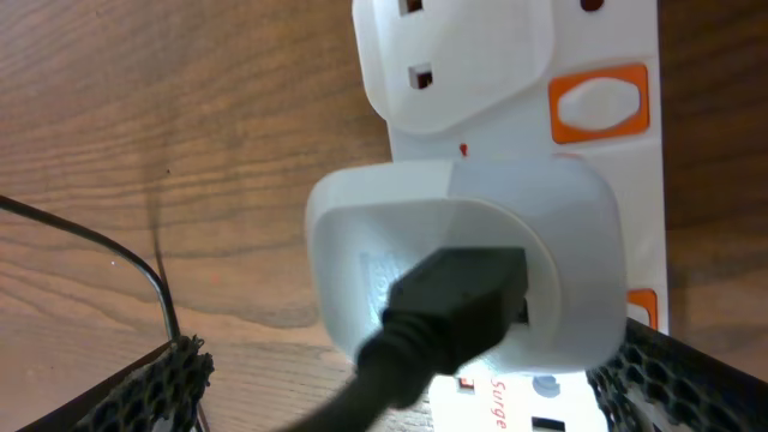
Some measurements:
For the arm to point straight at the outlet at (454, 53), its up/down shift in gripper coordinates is 6.7 cm up.
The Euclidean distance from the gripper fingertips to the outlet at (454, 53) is 7.6 cm.
